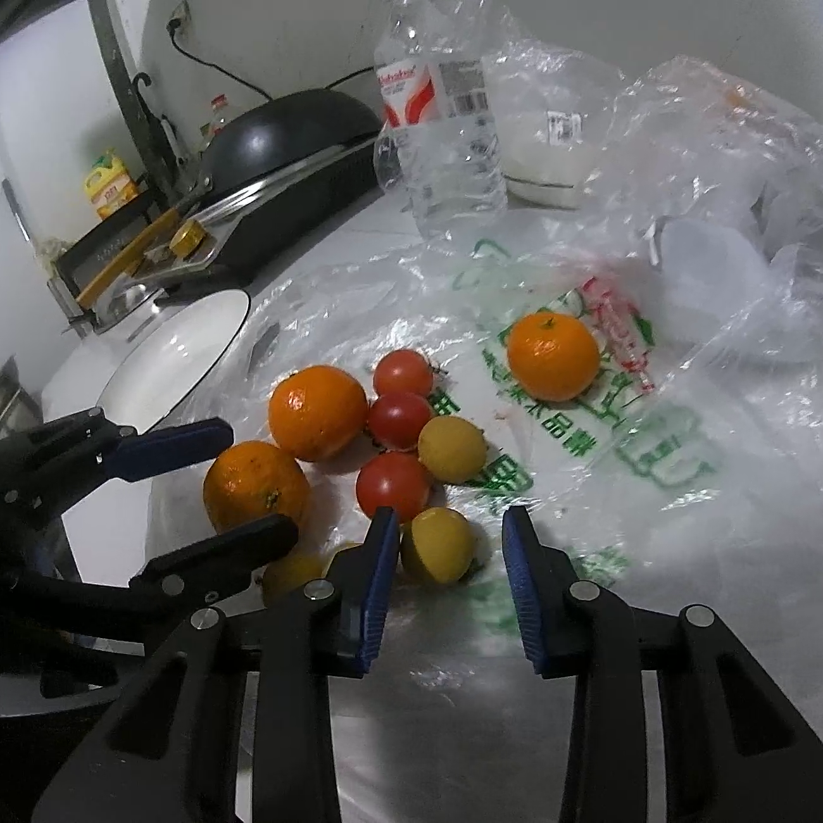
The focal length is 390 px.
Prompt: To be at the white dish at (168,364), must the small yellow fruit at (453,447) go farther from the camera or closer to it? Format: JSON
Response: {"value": "farther"}

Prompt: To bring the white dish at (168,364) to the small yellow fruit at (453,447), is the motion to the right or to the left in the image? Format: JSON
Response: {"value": "right"}

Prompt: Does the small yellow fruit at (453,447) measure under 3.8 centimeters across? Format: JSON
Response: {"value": true}

